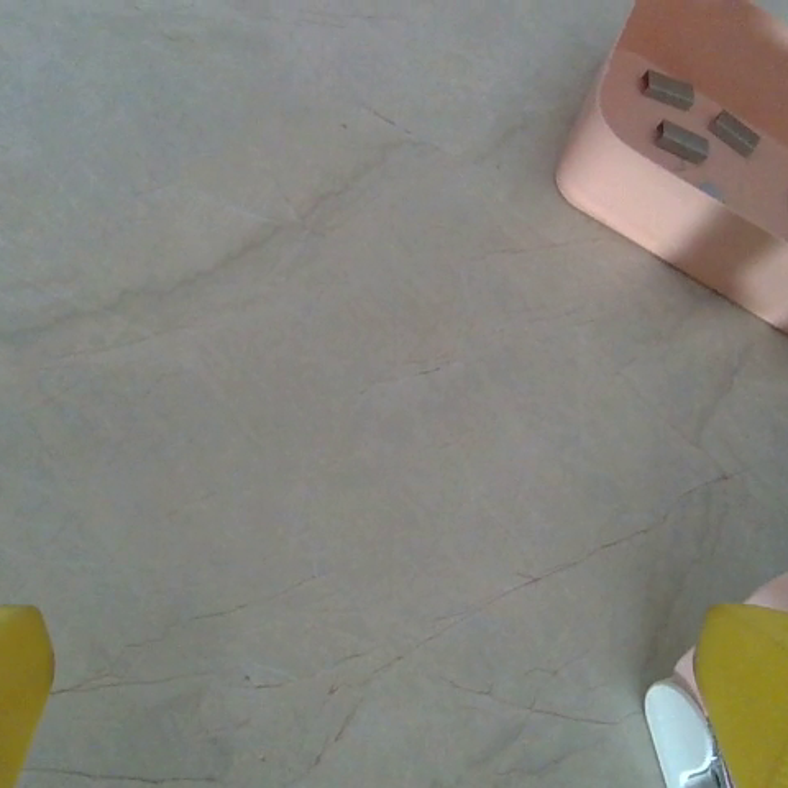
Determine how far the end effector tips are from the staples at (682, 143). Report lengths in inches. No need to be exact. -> 12in
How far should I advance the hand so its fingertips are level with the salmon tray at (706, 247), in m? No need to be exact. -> 0.20m
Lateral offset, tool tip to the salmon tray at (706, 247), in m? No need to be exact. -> right by 0.14m
